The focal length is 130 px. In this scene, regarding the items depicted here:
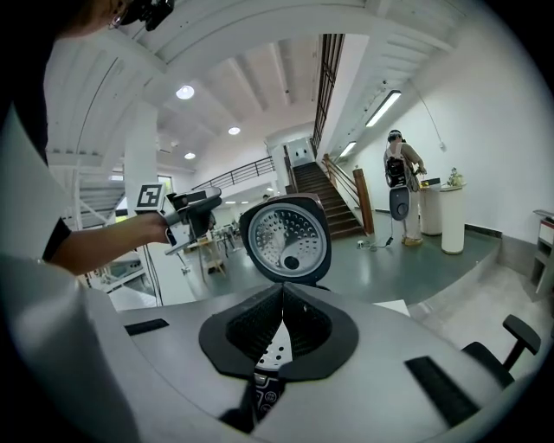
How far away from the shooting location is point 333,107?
77.96 inches

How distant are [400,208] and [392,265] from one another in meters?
0.774

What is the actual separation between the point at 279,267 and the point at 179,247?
0.922 feet

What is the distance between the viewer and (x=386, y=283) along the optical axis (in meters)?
1.016

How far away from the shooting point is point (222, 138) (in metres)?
6.106

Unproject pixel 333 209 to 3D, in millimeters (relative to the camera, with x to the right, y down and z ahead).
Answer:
(1238, -267, 3133)

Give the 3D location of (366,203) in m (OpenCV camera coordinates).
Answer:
(1.539, -0.313, 2.190)

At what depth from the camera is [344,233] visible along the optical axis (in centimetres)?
253.1

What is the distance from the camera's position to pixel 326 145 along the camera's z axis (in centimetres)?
341.1

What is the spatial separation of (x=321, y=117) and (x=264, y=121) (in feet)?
12.687

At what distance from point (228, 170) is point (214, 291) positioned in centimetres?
647.3

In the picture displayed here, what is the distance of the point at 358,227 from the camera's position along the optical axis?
8.134ft

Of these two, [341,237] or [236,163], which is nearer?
[341,237]

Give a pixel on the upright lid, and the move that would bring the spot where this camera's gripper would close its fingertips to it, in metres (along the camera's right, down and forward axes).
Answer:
(284, 236), offset (0.008, -0.007, 0.262)

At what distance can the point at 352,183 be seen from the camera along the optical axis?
251.2 cm

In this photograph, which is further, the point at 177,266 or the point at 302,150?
the point at 302,150

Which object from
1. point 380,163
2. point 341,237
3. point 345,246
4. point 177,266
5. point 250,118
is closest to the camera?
point 177,266

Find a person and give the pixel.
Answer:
(401,186)

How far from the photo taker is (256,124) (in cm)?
580.8
